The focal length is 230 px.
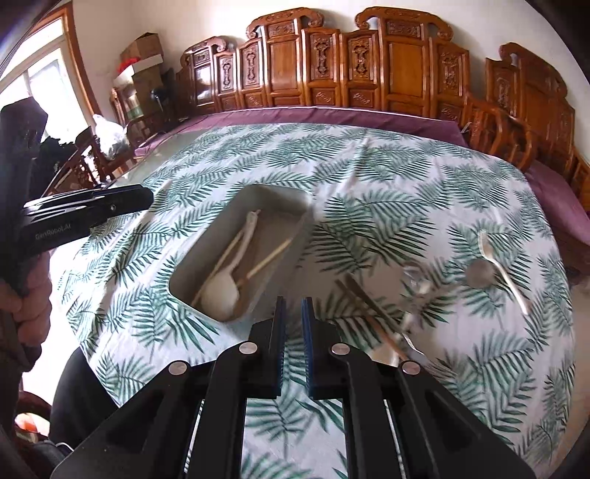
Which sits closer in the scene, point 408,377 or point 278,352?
point 408,377

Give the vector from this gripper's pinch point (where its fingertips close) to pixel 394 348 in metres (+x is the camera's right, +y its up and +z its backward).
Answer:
(0.106, -0.069, -0.079)

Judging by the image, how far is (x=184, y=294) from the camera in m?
0.266

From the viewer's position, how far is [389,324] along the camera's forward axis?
0.747 feet

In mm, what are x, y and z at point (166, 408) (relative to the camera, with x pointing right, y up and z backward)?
(-38, -48, -47)

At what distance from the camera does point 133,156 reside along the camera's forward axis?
4.442ft

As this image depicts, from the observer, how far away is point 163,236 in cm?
38.5

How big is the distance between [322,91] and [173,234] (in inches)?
45.92

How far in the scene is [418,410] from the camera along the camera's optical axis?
0.045 metres

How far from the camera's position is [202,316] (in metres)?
0.213

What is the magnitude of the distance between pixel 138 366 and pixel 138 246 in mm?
250

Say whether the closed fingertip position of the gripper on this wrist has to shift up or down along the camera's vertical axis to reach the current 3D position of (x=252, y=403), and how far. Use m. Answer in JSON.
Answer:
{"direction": "down", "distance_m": 0.123}

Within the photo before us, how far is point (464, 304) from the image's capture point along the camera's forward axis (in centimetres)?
21.9

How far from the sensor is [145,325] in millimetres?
266

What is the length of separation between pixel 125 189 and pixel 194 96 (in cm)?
186.8

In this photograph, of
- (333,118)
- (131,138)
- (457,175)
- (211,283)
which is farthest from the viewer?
(131,138)

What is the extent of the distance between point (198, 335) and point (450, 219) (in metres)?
0.412

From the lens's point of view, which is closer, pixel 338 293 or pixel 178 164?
pixel 338 293

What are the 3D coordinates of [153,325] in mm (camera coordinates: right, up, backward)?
(-199, -108, -265)

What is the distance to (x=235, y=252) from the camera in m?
0.325

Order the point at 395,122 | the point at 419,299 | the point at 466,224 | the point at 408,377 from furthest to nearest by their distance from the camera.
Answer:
1. the point at 395,122
2. the point at 466,224
3. the point at 419,299
4. the point at 408,377

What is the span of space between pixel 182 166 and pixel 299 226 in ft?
1.658

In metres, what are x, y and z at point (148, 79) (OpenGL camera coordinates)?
(-1.222, 1.431, -1.211)

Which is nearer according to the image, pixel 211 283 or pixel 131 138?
pixel 211 283

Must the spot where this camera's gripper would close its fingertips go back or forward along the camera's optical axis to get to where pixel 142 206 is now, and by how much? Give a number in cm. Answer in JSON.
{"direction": "forward", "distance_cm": 2.5}

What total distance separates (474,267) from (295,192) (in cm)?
27.9

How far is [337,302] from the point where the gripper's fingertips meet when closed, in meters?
0.139
